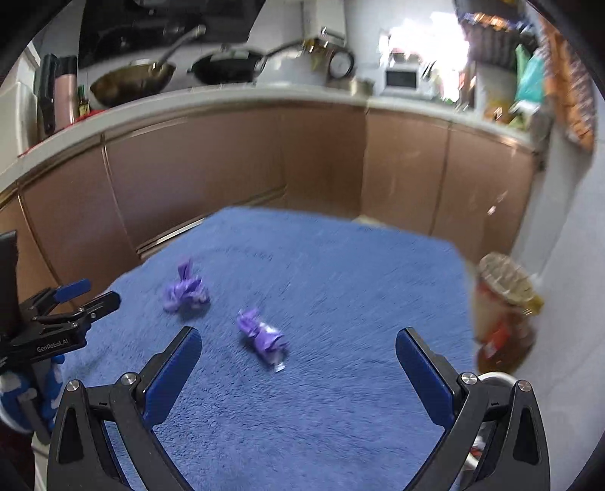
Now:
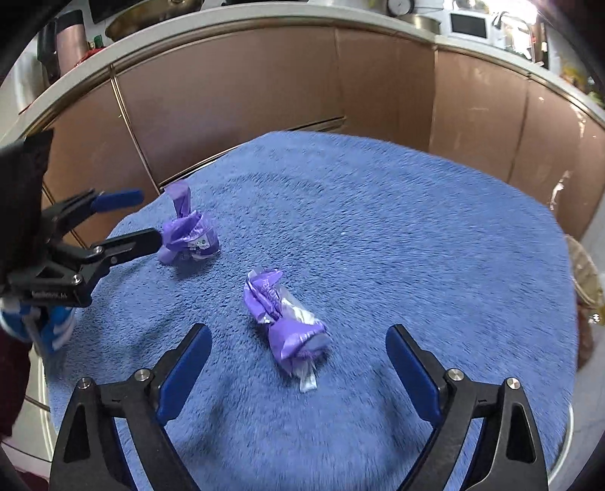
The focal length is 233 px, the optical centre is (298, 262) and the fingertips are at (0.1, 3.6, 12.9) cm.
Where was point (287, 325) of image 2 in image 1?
[264, 334]
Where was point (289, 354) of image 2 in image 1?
[267, 347]
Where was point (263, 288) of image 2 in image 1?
[249, 317]
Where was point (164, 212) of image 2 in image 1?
[156, 273]
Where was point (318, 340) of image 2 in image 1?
[282, 340]
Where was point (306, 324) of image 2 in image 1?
[274, 333]
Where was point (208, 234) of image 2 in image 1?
[205, 291]
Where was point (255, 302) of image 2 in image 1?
[245, 325]
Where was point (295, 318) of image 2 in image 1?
[268, 331]
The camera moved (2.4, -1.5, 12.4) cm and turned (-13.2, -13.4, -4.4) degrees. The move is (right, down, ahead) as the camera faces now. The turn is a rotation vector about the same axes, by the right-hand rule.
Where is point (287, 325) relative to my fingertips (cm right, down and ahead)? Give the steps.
Same point in image 1: (264, 334)
Lens distortion: too large to triangulate
Depth ~ 12.3 cm
Right of the camera = (x - centre x) * depth / focal length = (287 - 298) * 12.3 / 233 = -0.6 cm
Down from the camera = (y - centre y) * depth / focal length = (325 - 262) * 12.3 / 233 = 3.3 cm
From the fingertips = (right, down, depth) - fingertips = (-0.6, 3.3, 12.3) - (0.1, 3.6, 12.9) = (-0.7, -0.3, -0.6) cm
Between the fingers? yes
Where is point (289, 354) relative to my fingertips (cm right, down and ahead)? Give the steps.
Same point in image 1: (267, 347)
Lens distortion: small
Without the rotation = (267, 347) rotated by (13.2, 13.4, 4.4) degrees = (318, 289)
Shift in y = 289 - 354 = -65 px
Pixels from centre = 289 - 262 = 27 px
Depth = (focal length * move down - pixels from centre * move ahead) / shift = (233 * (-1.5) - 27 * 12.4) / (-65) = (-349.5 - 334.8) / (-65) = -684.3 / (-65) = 10.5 cm
Right of the camera ~ -0.4 cm
Down from the camera ~ 4.4 cm
From the fingertips = (right, down, depth) - fingertips = (-0.4, 4.4, 10.5) - (0.1, 3.6, 12.9) = (-0.5, 0.8, -2.4) cm
Between the fingers? maybe
